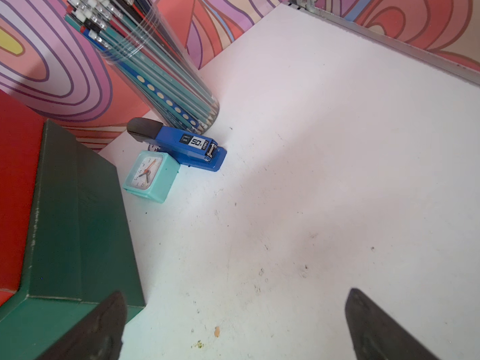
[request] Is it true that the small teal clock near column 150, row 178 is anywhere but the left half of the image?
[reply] no
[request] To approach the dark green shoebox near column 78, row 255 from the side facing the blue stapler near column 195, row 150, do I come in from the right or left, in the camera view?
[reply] right
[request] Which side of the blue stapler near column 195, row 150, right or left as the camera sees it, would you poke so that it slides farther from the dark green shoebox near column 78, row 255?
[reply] left
